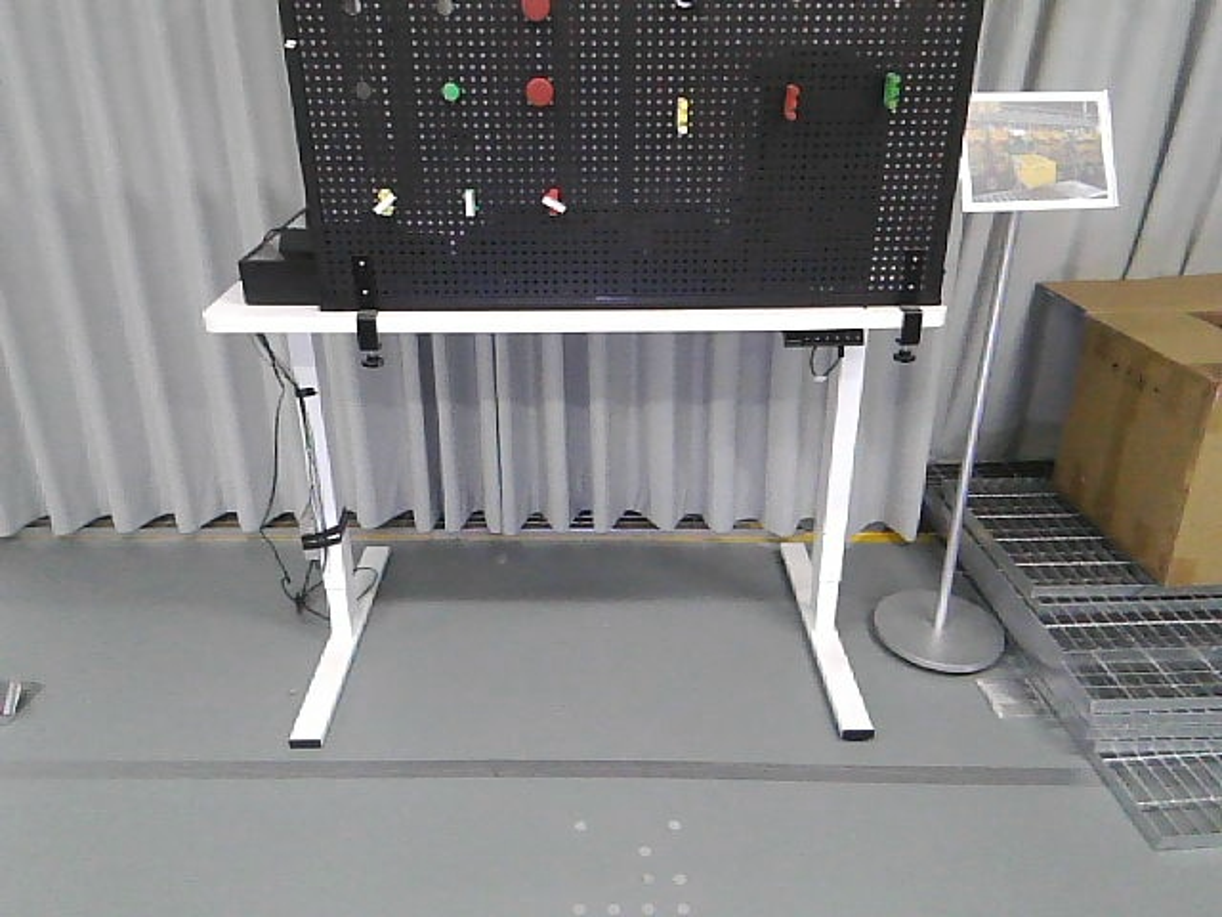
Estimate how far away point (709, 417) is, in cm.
233.4
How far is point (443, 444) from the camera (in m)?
2.341
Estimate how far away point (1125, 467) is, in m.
1.959
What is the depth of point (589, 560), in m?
2.408
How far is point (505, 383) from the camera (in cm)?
227.4
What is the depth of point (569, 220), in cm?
143.7
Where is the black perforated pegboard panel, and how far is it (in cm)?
(489, 155), 141.2 cm
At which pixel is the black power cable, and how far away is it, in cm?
(329, 528), 195.4 cm
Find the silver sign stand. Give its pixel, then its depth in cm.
(1022, 149), 163.7 cm
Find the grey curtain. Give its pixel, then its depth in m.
(142, 142), 2.120 m
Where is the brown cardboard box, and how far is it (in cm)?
(1129, 367), 194.7 cm
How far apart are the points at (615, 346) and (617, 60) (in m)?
0.982
